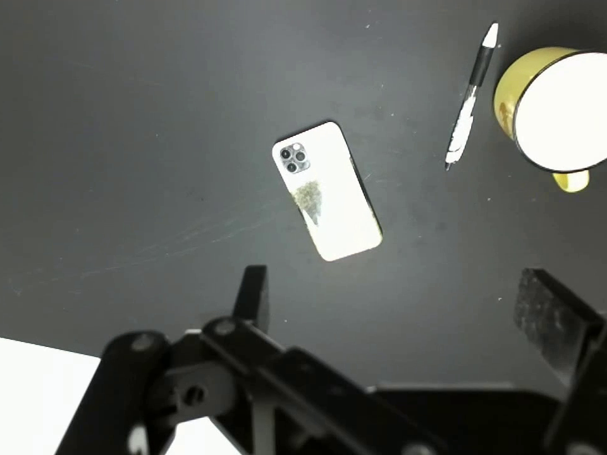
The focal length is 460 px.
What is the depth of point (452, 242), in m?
0.520
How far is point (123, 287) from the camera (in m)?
0.593
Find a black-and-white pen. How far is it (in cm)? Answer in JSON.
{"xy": [461, 130], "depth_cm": 45.7}
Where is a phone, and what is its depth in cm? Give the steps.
Position in the image: (310, 155)
Edges: (302, 133), (351, 254)
Size in pixels = √((351 − 302)² + (254 − 133)²) = 131 px
Actual size ≈ 15.0 cm
Distance = focal length × actual size ÷ size in pixels = 460 × 15.0 ÷ 131 = 52.7 cm
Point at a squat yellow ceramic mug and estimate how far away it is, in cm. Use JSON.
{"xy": [571, 93], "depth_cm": 35.4}
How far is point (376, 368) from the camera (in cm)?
61.4
